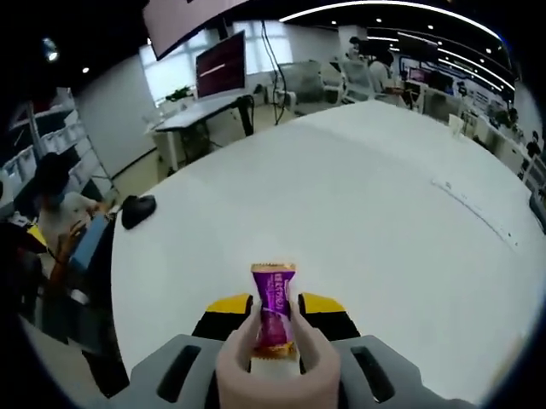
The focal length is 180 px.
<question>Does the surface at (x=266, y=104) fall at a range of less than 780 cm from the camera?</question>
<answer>yes</answer>
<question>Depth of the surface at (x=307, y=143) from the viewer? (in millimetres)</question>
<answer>approx. 396 mm</answer>
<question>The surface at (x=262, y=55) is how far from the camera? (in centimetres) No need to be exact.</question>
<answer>approx. 341 cm</answer>
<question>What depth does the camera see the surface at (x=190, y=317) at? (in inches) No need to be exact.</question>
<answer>approx. 6 in</answer>
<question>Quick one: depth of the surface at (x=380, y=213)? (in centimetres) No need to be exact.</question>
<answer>approx. 22 cm</answer>
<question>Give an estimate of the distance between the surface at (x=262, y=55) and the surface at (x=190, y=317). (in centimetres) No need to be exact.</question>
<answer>approx. 529 cm</answer>
